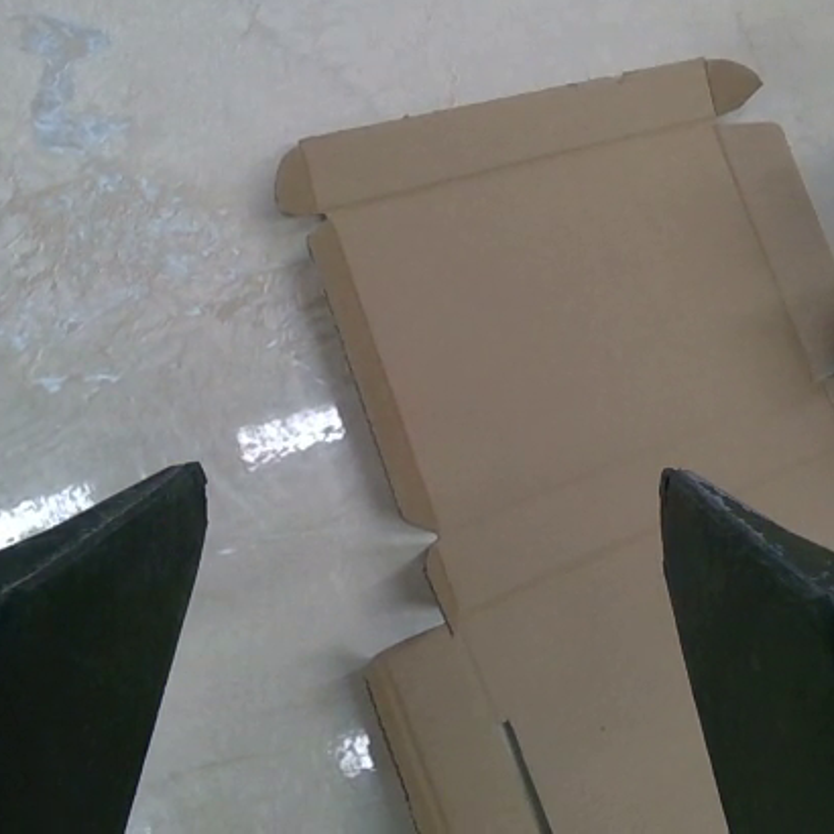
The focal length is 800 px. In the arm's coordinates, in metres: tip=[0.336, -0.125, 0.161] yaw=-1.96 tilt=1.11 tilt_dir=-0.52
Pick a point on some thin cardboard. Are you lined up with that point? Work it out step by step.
Thin cardboard: pixel (588, 295)
Spot straight below the gripper: (337, 520)
Error right in the picture ≈ 0.103 m
Error up in the picture ≈ 0.095 m
Picture right, in the arm's axes = (cos(yaw), sin(yaw)) = (cos(-1.96), sin(-1.96)) = (-0.379, -0.925)
Picture up, in the arm's axes = (-sin(yaw), cos(yaw)) = (0.925, -0.379)
Move = error right · picture right + error up · picture up = 0.103 · (-0.379, -0.925) + 0.095 · (0.925, -0.379) = (0.049, -0.131) m
Target = tip + move = (0.336, -0.125) + (0.049, -0.131) = (0.385, -0.256) m
Length of the move = √(0.049² + (-0.131)²) = 0.140 m
Lined up (within 0.02 m)? 0.140 ≥ 0.02, so no
